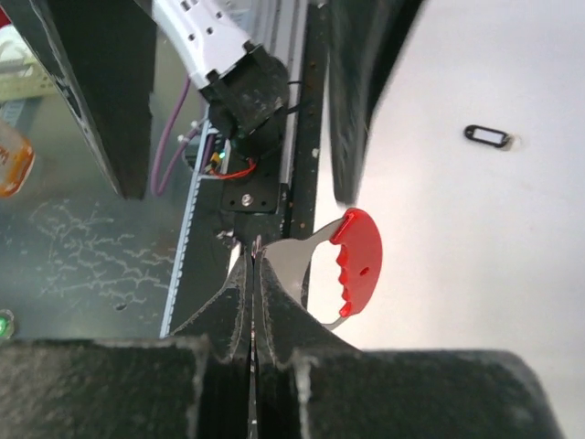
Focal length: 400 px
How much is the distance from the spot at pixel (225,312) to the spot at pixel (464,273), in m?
0.391 m.

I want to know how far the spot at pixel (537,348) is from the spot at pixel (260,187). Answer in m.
0.332 m.

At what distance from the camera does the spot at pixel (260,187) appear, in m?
0.488 m.

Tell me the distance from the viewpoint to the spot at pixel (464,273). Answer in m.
0.428 m.

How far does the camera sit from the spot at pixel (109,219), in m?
0.506 m.

